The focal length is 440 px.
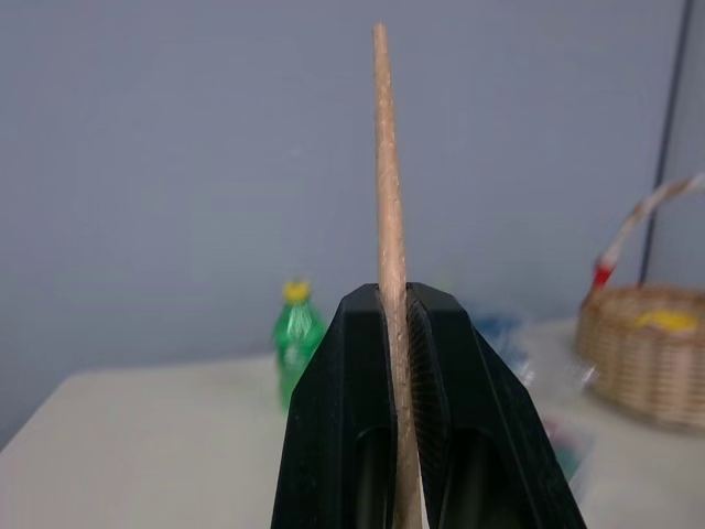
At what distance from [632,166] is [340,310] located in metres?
1.010

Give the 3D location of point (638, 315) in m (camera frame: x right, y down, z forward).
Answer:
(0.381, 0.063, 0.569)

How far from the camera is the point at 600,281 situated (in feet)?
1.629

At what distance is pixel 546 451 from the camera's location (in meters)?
0.059

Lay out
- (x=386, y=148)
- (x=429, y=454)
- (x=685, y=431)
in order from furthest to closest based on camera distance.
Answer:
(x=685, y=431) → (x=386, y=148) → (x=429, y=454)

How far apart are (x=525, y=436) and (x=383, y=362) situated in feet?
0.073

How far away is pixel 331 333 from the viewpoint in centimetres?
7.4

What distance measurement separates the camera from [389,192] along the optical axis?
4.11 inches

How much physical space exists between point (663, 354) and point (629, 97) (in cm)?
63.4

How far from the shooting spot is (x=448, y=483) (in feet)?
0.207

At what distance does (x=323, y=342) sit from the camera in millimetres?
73

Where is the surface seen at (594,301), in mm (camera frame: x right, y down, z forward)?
(285, 39, 505)

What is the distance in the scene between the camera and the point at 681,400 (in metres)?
0.424

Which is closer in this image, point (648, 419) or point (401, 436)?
point (401, 436)

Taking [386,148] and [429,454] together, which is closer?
[429,454]

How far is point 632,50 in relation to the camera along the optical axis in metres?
0.818

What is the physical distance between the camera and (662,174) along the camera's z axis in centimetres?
89.3

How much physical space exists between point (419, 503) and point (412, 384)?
20 millimetres

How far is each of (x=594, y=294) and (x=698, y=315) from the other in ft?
0.537

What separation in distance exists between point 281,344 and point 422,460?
428 millimetres

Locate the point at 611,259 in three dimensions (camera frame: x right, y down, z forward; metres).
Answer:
(0.295, -0.010, 0.486)

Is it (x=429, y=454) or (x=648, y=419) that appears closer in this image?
(x=429, y=454)

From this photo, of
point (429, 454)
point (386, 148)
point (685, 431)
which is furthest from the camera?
point (685, 431)
